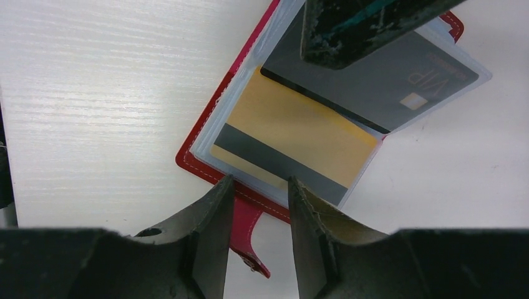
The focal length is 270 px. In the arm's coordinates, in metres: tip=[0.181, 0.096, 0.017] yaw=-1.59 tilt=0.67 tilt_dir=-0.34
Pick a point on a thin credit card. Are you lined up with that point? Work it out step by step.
Thin credit card: pixel (285, 138)
Spot straight below the gripper: (260, 180)
Gap right in the image ~ 0.015 m
Gap up in the image ~ 0.023 m
Image right, in the arm's axes = (cos(yaw), sin(yaw)) = (cos(-1.59), sin(-1.59)) = (-0.019, -1.000)
Image up, in the arm's axes = (-sin(yaw), cos(yaw)) = (1.000, -0.019)
Move = gap right * image right + gap up * image up = 0.015 * (-0.019, -1.000) + 0.023 * (1.000, -0.019) = (0.023, -0.015) m
Goal = tip + move = (0.181, 0.096) + (0.023, -0.015) = (0.204, 0.081) m
Distance to move = sqrt(0.023**2 + (-0.015)**2) = 0.027 m
Lined up (within 0.02 m)? 0.027 >= 0.02, so no
